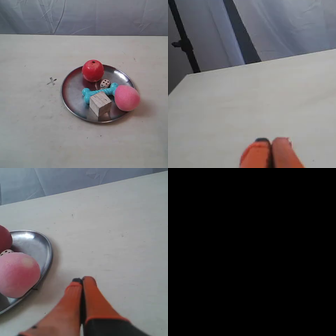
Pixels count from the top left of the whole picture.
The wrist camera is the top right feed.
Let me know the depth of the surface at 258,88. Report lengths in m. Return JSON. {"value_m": 0.615}
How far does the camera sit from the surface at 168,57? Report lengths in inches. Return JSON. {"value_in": 46.3}
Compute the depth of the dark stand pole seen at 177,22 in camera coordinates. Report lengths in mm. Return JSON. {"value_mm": 874}
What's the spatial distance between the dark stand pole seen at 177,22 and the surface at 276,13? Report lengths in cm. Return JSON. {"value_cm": 30.3}
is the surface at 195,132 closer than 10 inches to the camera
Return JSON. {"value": false}
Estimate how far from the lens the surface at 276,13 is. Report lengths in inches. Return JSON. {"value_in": 33.3}
